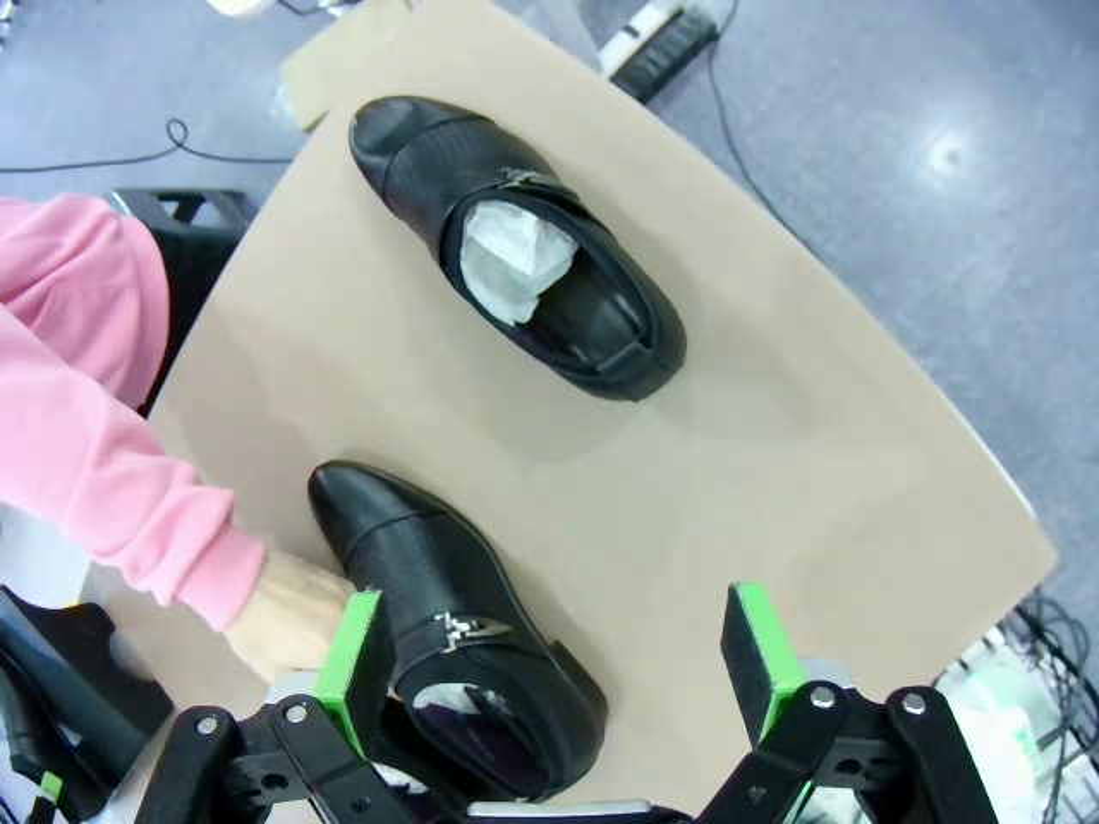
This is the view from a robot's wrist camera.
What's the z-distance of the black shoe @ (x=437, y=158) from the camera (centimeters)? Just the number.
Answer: 33.2
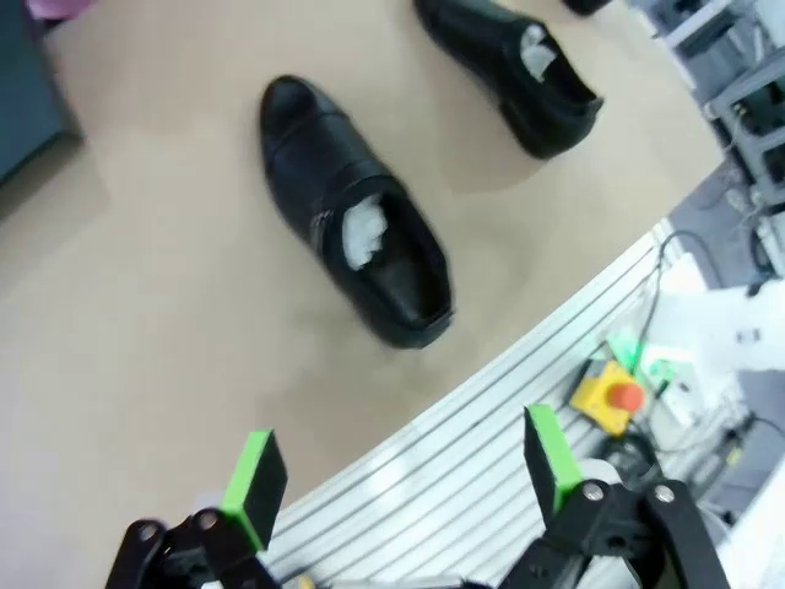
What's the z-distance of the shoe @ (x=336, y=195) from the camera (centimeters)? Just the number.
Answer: 31.1
